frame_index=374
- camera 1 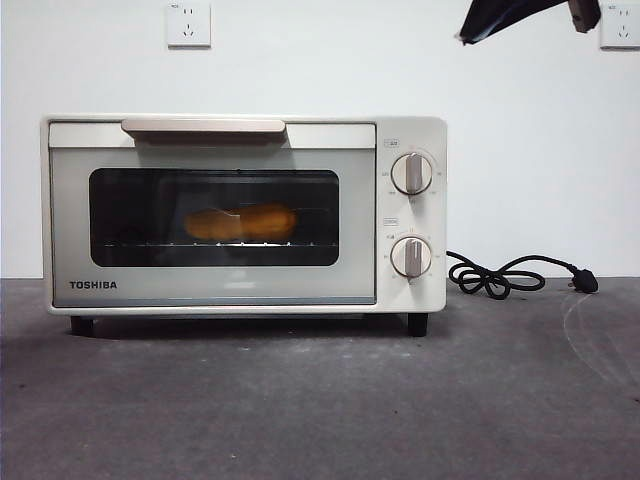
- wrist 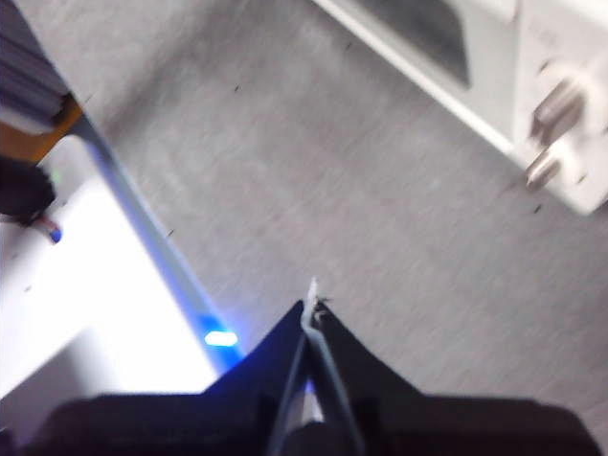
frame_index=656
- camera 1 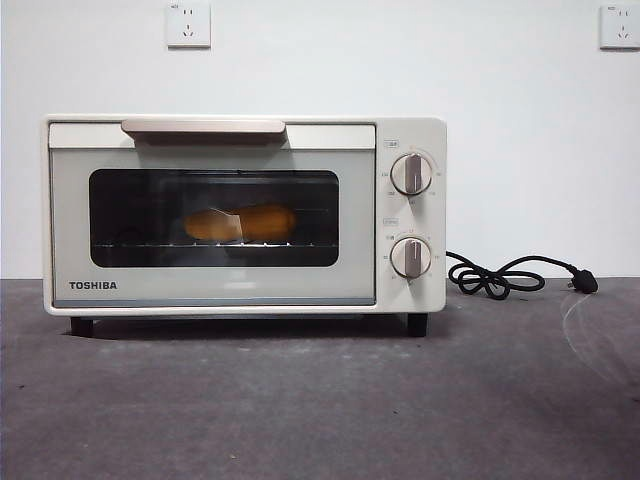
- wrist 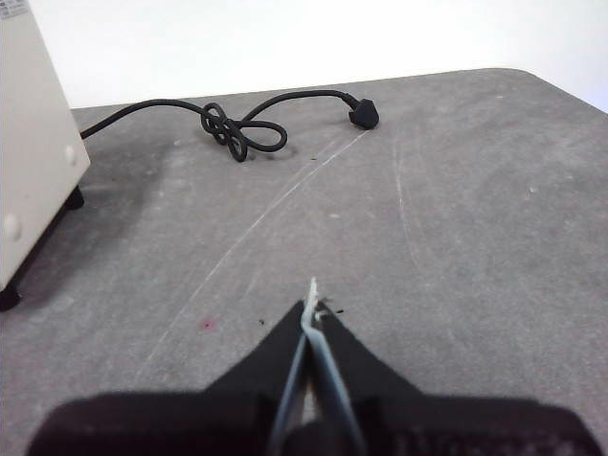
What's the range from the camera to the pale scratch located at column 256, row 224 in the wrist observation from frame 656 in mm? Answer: 379
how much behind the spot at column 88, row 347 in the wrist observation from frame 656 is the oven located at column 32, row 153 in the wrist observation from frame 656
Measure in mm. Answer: 57
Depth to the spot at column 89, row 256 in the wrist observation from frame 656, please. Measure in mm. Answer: 359
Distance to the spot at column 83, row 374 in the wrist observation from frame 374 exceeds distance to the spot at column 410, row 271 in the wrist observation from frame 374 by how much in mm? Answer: 111
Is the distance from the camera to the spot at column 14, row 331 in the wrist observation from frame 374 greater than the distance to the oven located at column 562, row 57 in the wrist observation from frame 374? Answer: Yes.
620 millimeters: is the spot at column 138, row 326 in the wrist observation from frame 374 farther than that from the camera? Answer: No.
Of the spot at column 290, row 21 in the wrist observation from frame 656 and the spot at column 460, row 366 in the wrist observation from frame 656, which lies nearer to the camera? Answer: spot at column 460, row 366 in the wrist observation from frame 656
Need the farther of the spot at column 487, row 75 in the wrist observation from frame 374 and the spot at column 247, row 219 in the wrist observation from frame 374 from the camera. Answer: spot at column 247, row 219 in the wrist observation from frame 374
